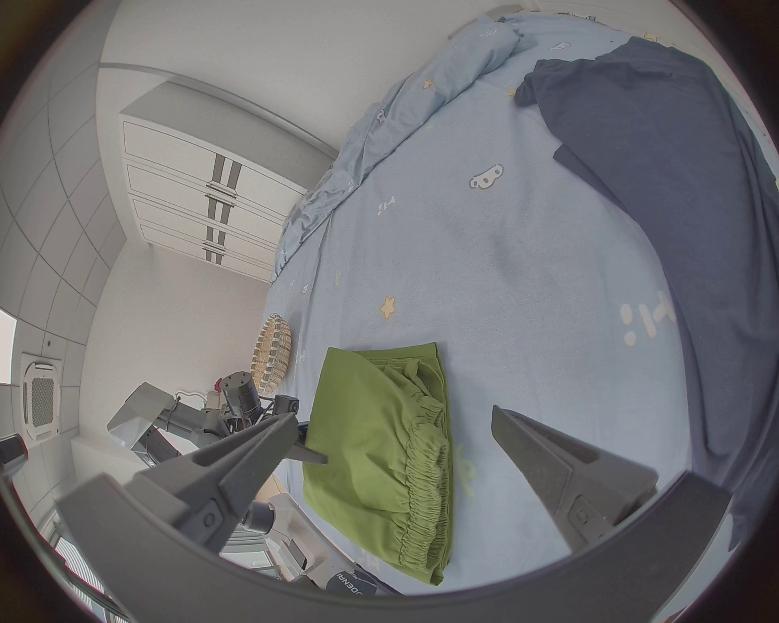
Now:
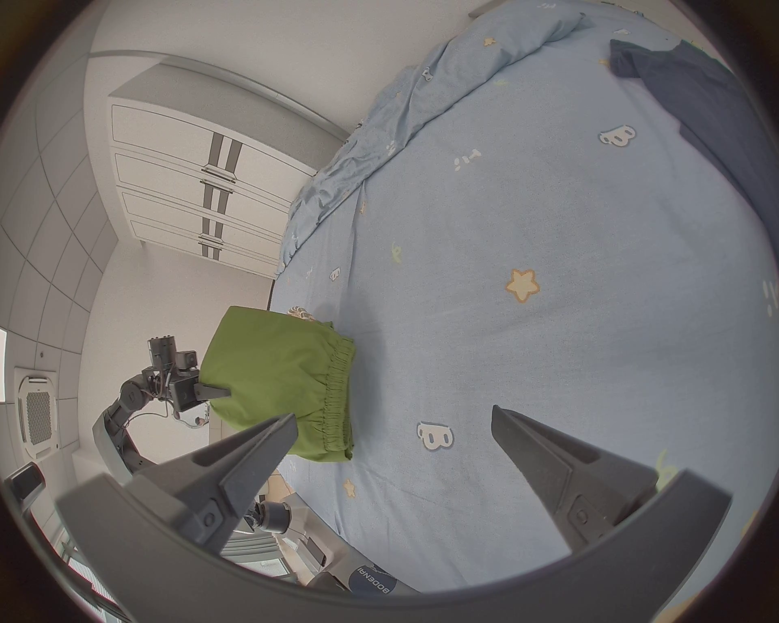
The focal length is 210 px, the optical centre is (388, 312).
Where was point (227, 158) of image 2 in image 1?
[228, 176]
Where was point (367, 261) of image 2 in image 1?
[322, 281]
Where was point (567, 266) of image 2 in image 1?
[412, 295]
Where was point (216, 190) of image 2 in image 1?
[219, 203]
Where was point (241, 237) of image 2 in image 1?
[242, 245]
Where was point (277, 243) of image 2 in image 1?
[273, 252]
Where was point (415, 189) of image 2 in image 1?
[356, 227]
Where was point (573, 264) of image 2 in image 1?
[416, 293]
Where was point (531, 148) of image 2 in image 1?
[422, 197]
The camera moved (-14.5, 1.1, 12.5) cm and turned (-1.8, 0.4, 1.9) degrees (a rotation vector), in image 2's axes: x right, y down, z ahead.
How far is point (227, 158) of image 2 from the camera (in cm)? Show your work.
Match in image 1: (228, 176)
Lens distortion: too large to triangulate
Estimated depth: about 86.1 cm
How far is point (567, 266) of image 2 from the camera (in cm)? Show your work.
Match in image 1: (412, 295)
Lens distortion: too large to triangulate
Estimated depth: about 16.5 cm
